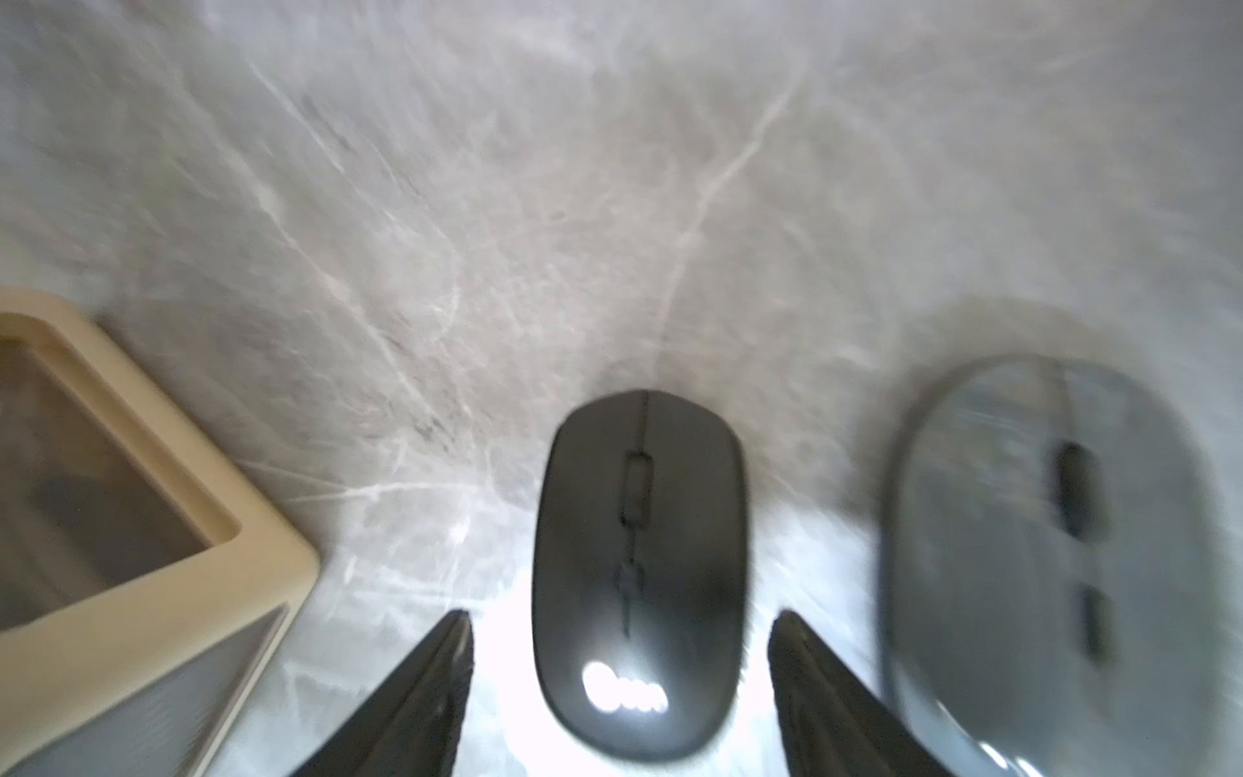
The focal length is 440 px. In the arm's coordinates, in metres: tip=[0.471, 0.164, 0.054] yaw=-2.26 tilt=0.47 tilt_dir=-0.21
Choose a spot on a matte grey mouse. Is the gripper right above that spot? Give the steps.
Matte grey mouse: pixel (638, 571)
Going straight down, the gripper lands at: (633, 605)
Error right in the picture ≈ 0.001 m
Error up in the picture ≈ 0.008 m
Picture right, in the arm's axes = (cos(yaw), sin(yaw)) = (cos(-2.26), sin(-2.26)) = (-0.636, -0.772)
Picture up, in the arm's axes = (-sin(yaw), cos(yaw)) = (0.772, -0.636)
Move = error right * picture right + error up * picture up = 0.001 * (-0.636, -0.772) + 0.008 * (0.772, -0.636) = (0.006, -0.006) m
New position = tip + move = (0.471, 0.164) + (0.006, -0.006) = (0.477, 0.158) m
Length of the move = sqrt(0.006^2 + (-0.006)^2) = 0.008 m
Lined up (within 0.02 m)? 0.008 < 0.02, so yes
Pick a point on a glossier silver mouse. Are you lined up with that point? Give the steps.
Glossier silver mouse: pixel (1049, 571)
Going straight down, the gripper lands at: (633, 605)
Error right in the picture ≈ 0.085 m
Error up in the picture ≈ 0.017 m
Picture right, in the arm's axes = (cos(yaw), sin(yaw)) = (cos(-2.26), sin(-2.26)) = (-0.636, -0.772)
Picture up, in the arm's axes = (-sin(yaw), cos(yaw)) = (0.772, -0.636)
Move = error right * picture right + error up * picture up = 0.085 * (-0.636, -0.772) + 0.017 * (0.772, -0.636) = (-0.041, -0.076) m
New position = tip + move = (0.471, 0.164) + (-0.041, -0.076) = (0.430, 0.088) m
Length of the move = sqrt((-0.041)^2 + (-0.076)^2) = 0.086 m
Lined up (within 0.02 m)? 0.086 >= 0.02, so no
